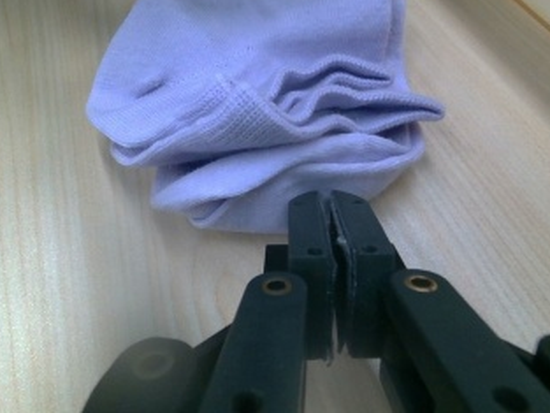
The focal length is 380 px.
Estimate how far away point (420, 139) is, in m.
0.108
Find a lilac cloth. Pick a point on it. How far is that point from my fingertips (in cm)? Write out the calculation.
Where the fingertips would meet: at (321, 224), depth: about 11.2 cm
Lilac cloth: at (253, 99), depth: about 8.3 cm
Ahead = object depth - fingertip depth = 8.3 - 11.2 = -2.9 cm
Right of the fingertips: about -1.7 cm
Down from the fingertips: about -2.9 cm
Total distance = sqrt(ahead^2 + right^2 + down^2) = sqrt((-2.9)^2 + (-1.7)^2 + (-2.9)^2) = 4.4 cm
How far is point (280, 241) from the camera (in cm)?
10.6
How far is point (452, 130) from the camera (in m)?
0.129
